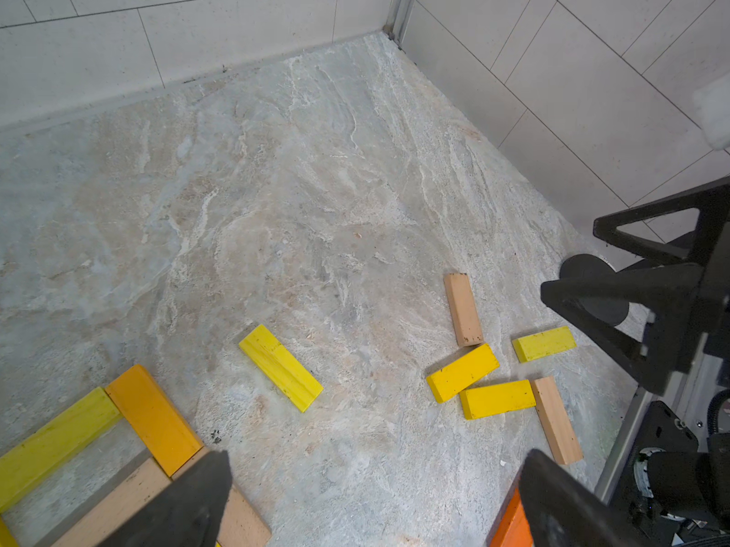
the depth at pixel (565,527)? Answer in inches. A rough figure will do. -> 3
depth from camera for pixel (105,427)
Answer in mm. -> 248
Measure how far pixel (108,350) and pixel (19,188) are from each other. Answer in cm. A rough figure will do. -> 19
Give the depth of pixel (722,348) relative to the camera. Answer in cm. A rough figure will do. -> 15
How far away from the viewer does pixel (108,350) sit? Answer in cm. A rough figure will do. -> 28
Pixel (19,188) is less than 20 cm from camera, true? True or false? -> False
